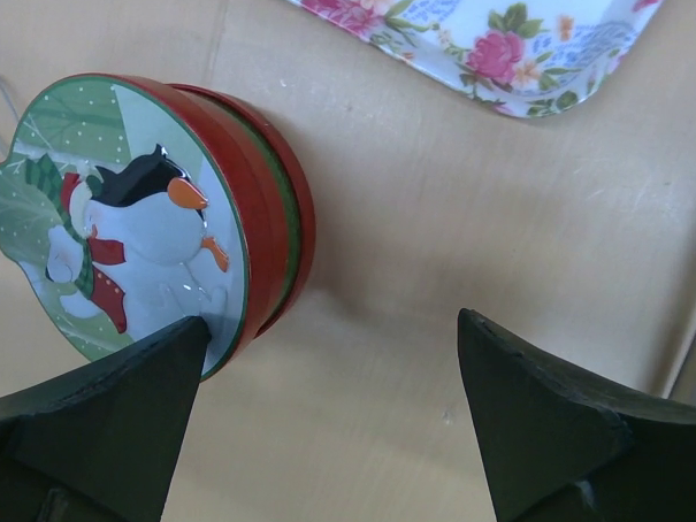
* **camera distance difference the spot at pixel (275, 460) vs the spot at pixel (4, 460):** 15.8cm
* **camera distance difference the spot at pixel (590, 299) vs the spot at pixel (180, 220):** 2.1cm
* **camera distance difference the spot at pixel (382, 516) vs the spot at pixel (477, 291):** 3.8cm
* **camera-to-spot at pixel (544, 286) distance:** 16.5cm
